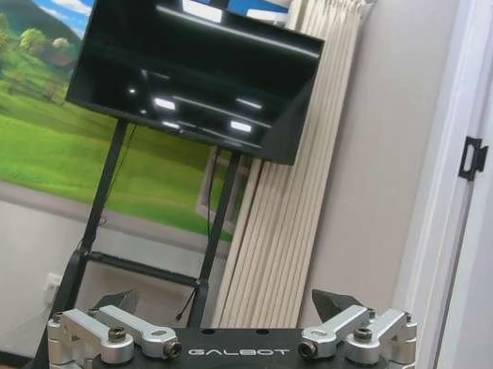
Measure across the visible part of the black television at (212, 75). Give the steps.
Real span ≈ 94.6 cm
Opposite edges: (84, 38), (307, 103)
Span in the image = √((307 − 84)² + (103 − 38)²) = 232 px
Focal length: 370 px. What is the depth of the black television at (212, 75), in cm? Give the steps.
Depth = focal length × real span ÷ span in the image = 370 × 94.6 ÷ 232 = 150.9 cm
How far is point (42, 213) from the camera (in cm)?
163.7
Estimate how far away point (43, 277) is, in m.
1.625
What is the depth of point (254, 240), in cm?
162.0
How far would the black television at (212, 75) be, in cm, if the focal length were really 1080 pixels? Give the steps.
Depth = focal length × real span ÷ span in the image = 1080 × 94.6 ÷ 232 = 440.4 cm
